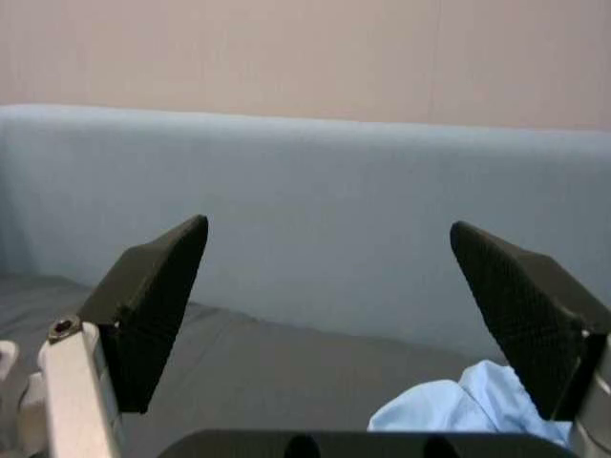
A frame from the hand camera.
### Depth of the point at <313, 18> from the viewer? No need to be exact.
76 centimetres.

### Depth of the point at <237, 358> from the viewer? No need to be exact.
58 centimetres.

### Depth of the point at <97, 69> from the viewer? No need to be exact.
88 centimetres.

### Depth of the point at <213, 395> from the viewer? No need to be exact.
49 centimetres.

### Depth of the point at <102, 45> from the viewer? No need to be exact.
86 centimetres.

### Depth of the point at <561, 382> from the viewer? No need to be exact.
8 centimetres.

